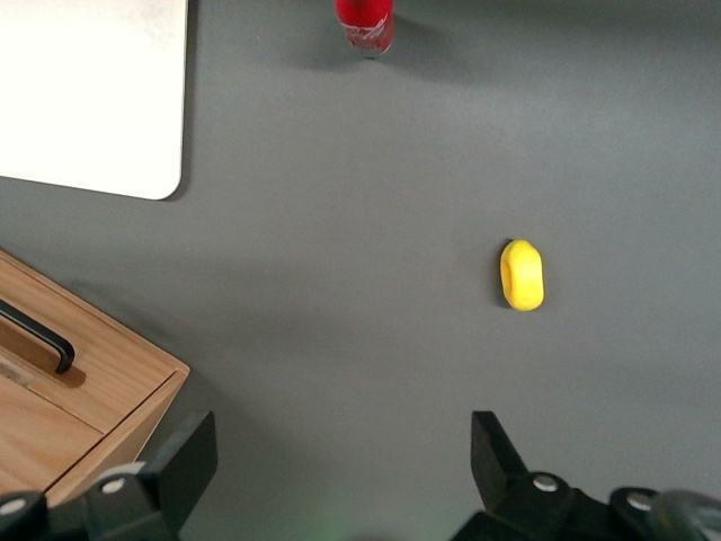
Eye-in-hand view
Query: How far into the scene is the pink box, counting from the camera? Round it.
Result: can't see any pink box
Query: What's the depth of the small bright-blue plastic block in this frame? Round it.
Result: not in view
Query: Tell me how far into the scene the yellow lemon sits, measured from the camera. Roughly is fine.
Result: around 497 millimeters
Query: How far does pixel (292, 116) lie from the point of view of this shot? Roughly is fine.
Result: around 509 millimeters
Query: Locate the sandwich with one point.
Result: can't see any sandwich
